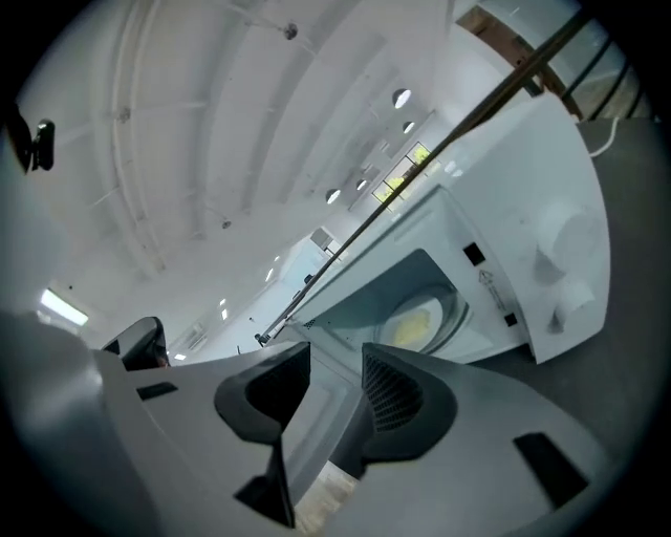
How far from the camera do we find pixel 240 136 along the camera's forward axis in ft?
7.571

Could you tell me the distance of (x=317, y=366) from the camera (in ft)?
1.065

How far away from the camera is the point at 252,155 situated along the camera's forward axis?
291.6cm

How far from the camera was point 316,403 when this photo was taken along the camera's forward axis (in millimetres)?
290

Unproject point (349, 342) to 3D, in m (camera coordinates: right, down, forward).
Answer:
(0.037, 0.190, 0.382)

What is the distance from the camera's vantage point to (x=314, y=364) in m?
0.324

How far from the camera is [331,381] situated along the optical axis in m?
0.324

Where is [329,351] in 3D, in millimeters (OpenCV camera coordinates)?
(-13, 199, 351)

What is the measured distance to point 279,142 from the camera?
315.3 cm

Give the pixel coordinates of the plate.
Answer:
(416, 324)

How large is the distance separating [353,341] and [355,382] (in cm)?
10.5

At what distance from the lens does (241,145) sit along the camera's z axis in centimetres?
248.7
